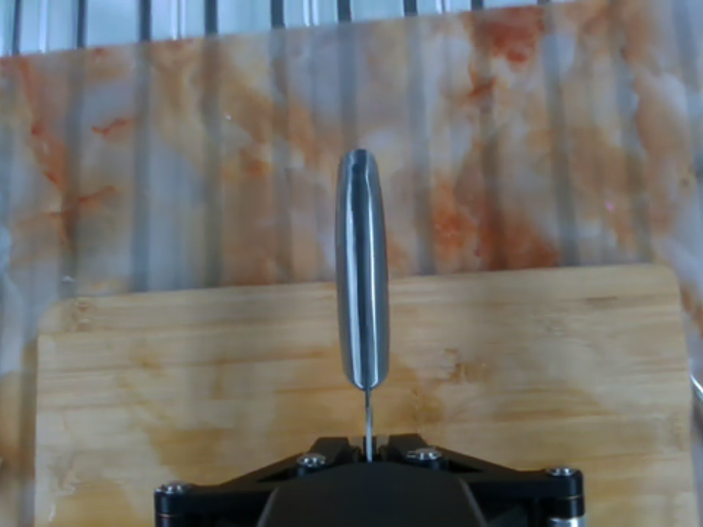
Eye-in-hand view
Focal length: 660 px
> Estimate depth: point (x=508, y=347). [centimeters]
Roughly 33.6 centimeters from the viewpoint.
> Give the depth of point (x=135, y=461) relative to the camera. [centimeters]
Approximately 33.3 centimeters.
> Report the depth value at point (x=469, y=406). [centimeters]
Depth: 33.1 centimeters.
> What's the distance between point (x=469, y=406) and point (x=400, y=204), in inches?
About 4.6 inches, straight-line.
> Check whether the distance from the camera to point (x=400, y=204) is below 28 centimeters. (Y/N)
N
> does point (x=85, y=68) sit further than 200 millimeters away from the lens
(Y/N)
Y
